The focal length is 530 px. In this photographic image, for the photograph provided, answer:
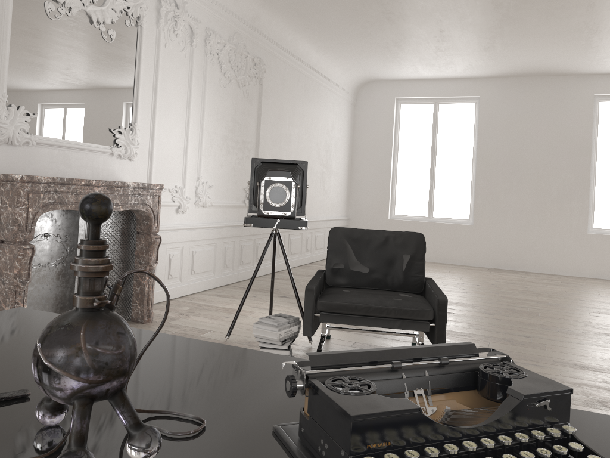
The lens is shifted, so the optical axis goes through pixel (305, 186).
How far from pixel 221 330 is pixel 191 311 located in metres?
0.74

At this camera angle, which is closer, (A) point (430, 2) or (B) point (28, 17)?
(B) point (28, 17)

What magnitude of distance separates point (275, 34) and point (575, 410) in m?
7.40

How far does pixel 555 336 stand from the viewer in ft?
16.7

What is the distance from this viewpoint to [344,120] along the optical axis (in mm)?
11032

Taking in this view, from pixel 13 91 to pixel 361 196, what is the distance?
8450mm

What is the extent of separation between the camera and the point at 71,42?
4337mm

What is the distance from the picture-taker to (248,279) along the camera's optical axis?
7384 millimetres

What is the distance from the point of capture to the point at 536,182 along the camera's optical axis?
10256 mm

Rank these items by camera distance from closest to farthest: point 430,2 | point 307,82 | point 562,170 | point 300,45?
point 430,2
point 300,45
point 307,82
point 562,170

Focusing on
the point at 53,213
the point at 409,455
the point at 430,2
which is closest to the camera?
the point at 409,455

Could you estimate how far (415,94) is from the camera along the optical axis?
11.2 metres

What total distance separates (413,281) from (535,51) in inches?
241

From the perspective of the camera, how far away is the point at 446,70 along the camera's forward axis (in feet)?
33.8

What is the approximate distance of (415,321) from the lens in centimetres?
354

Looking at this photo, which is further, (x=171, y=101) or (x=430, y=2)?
(x=430, y=2)

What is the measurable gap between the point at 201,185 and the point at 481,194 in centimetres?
656

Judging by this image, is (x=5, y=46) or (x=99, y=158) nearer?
(x=5, y=46)

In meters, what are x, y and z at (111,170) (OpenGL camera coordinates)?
(-1.77, 0.15, -4.82)

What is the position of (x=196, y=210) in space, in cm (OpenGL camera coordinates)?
(-126, -27, -614)

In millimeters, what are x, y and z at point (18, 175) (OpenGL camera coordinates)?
(-1855, 73, -3413)

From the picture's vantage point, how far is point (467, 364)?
77cm

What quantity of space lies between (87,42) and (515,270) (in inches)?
348
